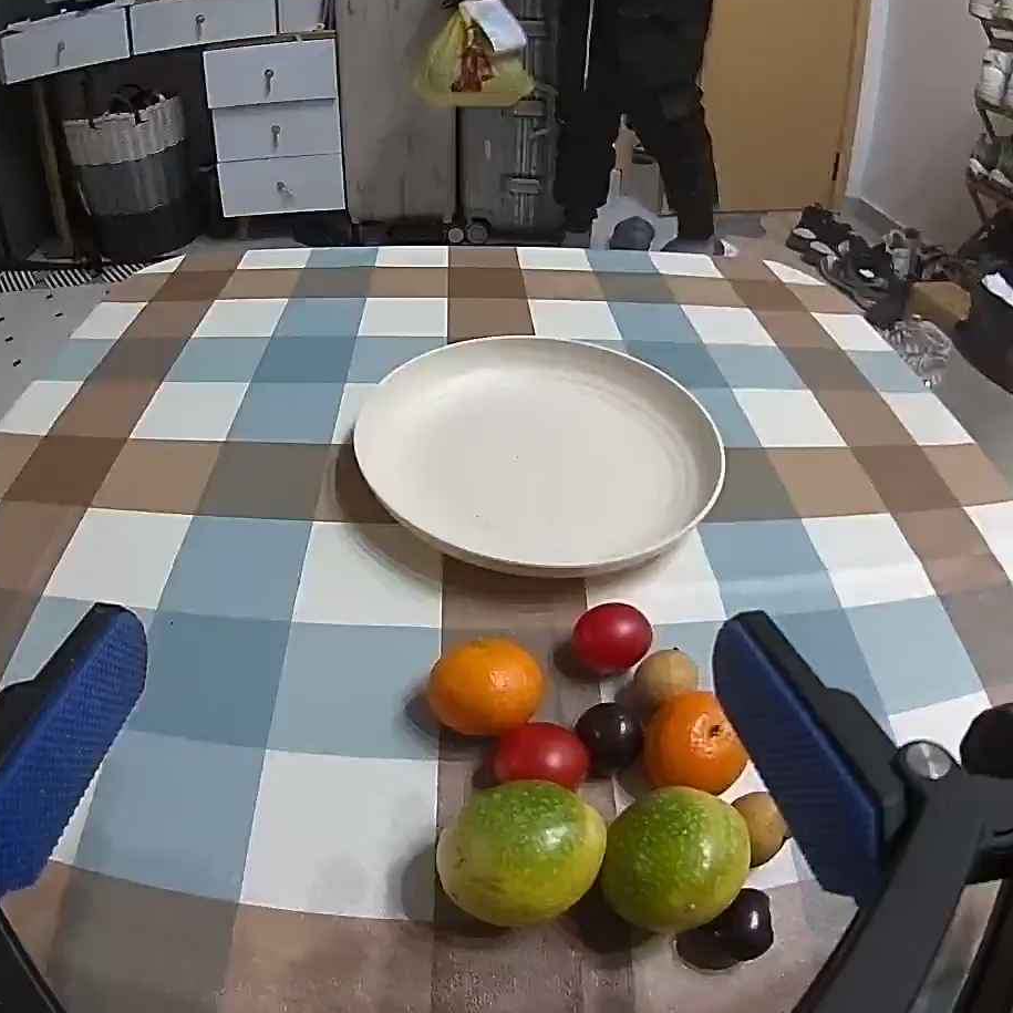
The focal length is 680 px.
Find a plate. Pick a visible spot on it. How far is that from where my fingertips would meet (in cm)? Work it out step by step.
Where the fingertips would meet: pixel (426, 592), depth ≈ 13.1 cm
Plate: pixel (530, 456), depth ≈ 37.9 cm
Ahead = object depth − fingertip depth = 37.9 − 13.1 = 24.8 cm
Right of the fingertips ≈ 5.8 cm
Down from the fingertips ≈ -1.1 cm
Total distance = √(ahead² + right² + down²) = √(24.8² + 5.8² + (-1.1)²) = 25.5 cm
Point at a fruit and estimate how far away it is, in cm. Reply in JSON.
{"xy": [517, 856], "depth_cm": 16.1}
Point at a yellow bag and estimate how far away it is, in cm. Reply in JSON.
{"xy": [505, 82], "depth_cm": 145.8}
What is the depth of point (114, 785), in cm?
21.6
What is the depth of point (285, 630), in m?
0.285
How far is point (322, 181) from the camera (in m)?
1.760
